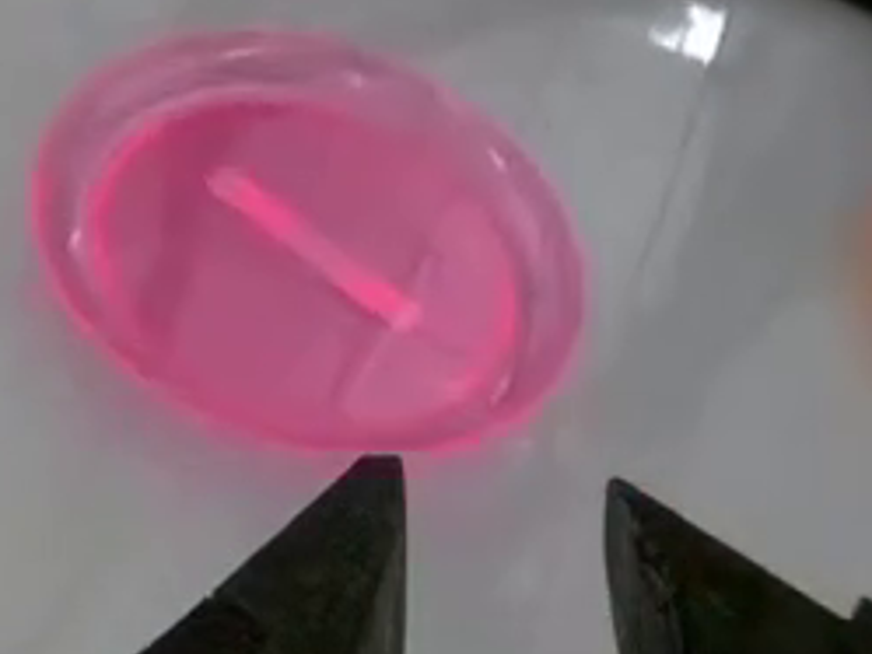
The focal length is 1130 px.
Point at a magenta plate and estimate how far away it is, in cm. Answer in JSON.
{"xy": [302, 295], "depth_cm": 30.6}
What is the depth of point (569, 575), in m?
0.275
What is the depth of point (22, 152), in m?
0.313
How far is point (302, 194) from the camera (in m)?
0.330
